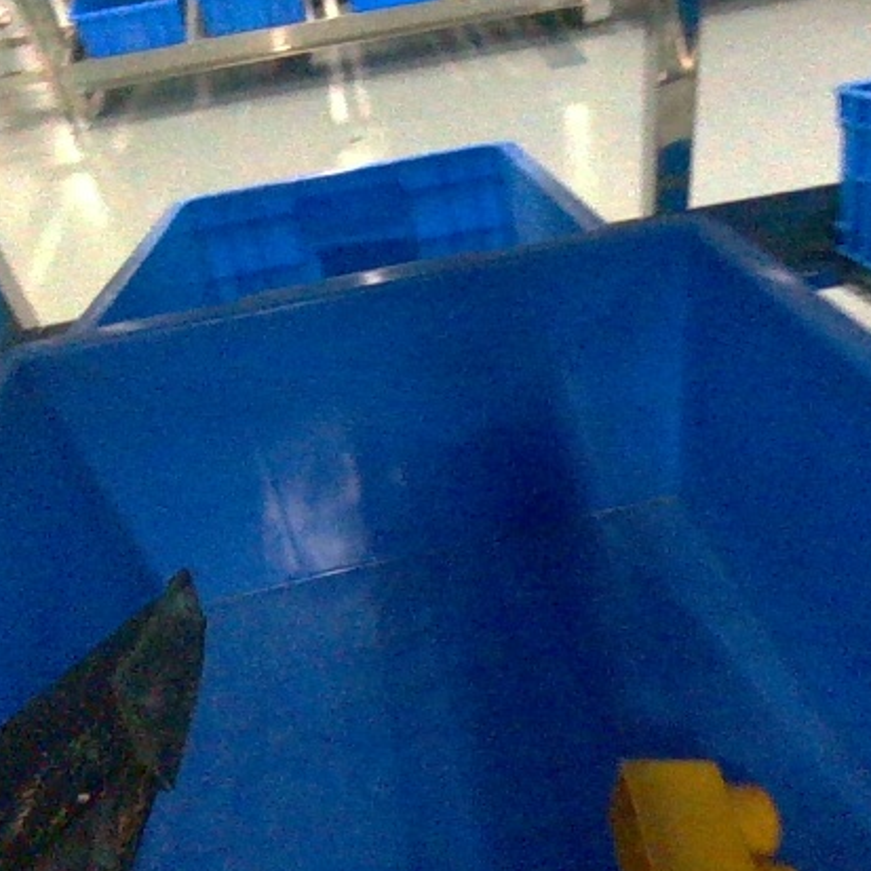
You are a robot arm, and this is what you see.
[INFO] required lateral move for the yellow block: right
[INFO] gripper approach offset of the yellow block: 0.091 m
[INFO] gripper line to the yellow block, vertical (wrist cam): 0.183 m down
